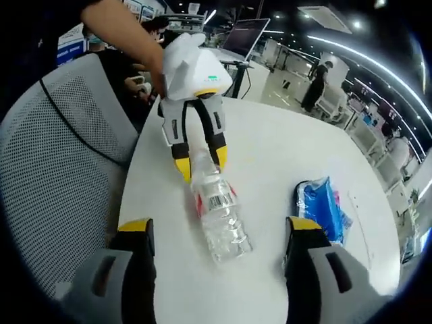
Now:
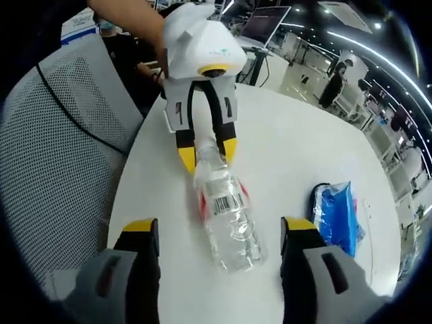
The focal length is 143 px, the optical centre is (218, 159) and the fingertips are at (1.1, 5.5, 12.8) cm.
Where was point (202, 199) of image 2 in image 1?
[199, 199]
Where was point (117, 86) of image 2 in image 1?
[112, 102]
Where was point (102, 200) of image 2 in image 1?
[101, 208]
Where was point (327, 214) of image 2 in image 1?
[310, 207]
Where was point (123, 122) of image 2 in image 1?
[118, 136]
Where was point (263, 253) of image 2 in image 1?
[252, 242]
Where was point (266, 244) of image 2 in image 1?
[255, 233]
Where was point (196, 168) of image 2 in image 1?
[192, 176]
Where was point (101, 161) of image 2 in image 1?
[101, 173]
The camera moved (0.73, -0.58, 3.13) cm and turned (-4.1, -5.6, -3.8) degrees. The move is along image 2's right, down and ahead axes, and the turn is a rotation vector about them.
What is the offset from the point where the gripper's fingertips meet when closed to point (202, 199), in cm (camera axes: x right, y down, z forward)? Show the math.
In image 1: (199, 199)
Lens distortion: small
With the camera's turn undone = (199, 199) rotated by (4.1, 5.6, 3.8) degrees = (211, 187)
Parallax in y = 187 - 199 = -12 px
Pixels from centre = 187 - 159 = 28 px
Depth = (focal length · move down - pixels from centre · move ahead) / parallax = (143 · (-0.58) - 28 · 3.13) / (-12) = (-82.94 - 87.64) / (-12) = -170.58 / (-12) = 14.2 cm
Right of the camera = (x - centre x) · depth / focal length = (202 - 218) · 14.2 / 143 = -1.6 cm
Down from the camera = (y - centre y) · depth / focal length = (199 - 159) · 14.2 / 143 = 4.0 cm
From the fingertips = (right, down, depth) - fingertips = (-1.6, 4.0, 14.2) - (1.1, 5.5, 12.8) = (-2.7, -1.5, 1.4) cm
Would the fingertips close on that exact spot? maybe
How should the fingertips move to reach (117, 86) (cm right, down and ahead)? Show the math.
In image 1: (112, 102)
Lens distortion: too large to triangulate
Depth ≈ 18.0 cm
Right of the camera ≈ -17.9 cm
Down from the camera ≈ -12.9 cm
From the fingertips = (right, down, depth) - fingertips = (-17.9, -12.9, 18.0) - (1.1, 5.5, 12.8) = (-19.0, -18.4, 5.2) cm
Would the fingertips close on that exact spot? no
